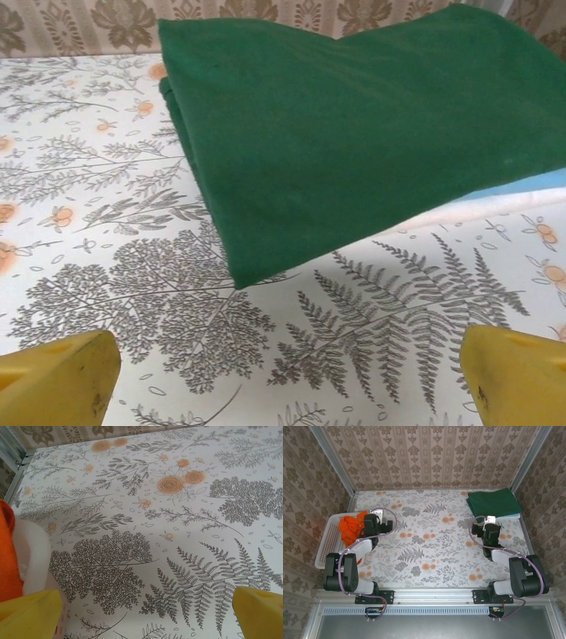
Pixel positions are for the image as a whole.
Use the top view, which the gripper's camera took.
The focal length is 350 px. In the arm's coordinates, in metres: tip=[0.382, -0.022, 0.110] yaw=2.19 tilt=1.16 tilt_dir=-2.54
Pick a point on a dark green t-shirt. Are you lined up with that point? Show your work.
Dark green t-shirt: pixel (354, 124)
Going straight down, the gripper lands at: (284, 418)
Error right in the image ≈ 0.046 m
Error up in the image ≈ 0.154 m
Image right, in the arm's axes = (cos(yaw), sin(yaw)) = (cos(2.19), sin(2.19)) = (-0.580, 0.814)
Image up, in the arm's axes = (-sin(yaw), cos(yaw)) = (-0.814, -0.580)
Move = error right * image right + error up * image up = 0.046 * (-0.580, 0.814) + 0.154 * (-0.814, -0.580) = (-0.152, -0.052) m
New position = tip + move = (0.382, -0.022) + (-0.152, -0.052) = (0.230, -0.074) m
Length of the move = sqrt((-0.152)^2 + (-0.052)^2) = 0.161 m
Lined up (within 0.02 m)? 0.161 >= 0.02, so no
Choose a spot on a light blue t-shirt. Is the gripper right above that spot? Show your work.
Light blue t-shirt: pixel (541, 184)
Going straight down, the gripper lands at: (284, 418)
Error right in the image ≈ 0.180 m
Error up in the image ≈ 0.135 m
Image right, in the arm's axes = (cos(yaw), sin(yaw)) = (cos(2.19), sin(2.19)) = (-0.580, 0.814)
Image up, in the arm's axes = (-sin(yaw), cos(yaw)) = (-0.814, -0.580)
Move = error right * image right + error up * image up = 0.180 * (-0.580, 0.814) + 0.135 * (-0.814, -0.580) = (-0.214, 0.068) m
New position = tip + move = (0.382, -0.022) + (-0.214, 0.068) = (0.168, 0.046) m
Length of the move = sqrt((-0.214)^2 + 0.068^2) = 0.225 m
Lined up (within 0.02 m)? 0.225 >= 0.02, so no
